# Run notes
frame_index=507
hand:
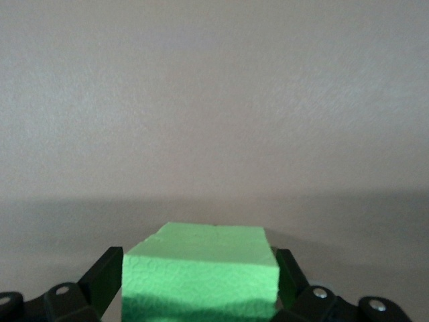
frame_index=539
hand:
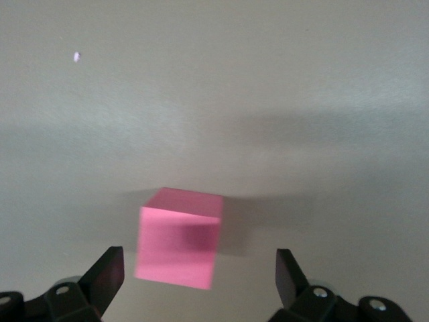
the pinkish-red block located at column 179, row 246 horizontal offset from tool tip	Left by 18 mm
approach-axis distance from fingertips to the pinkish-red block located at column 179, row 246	34 mm
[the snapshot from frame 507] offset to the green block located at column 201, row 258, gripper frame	Right by 5 mm / up by 31 mm / back by 61 mm
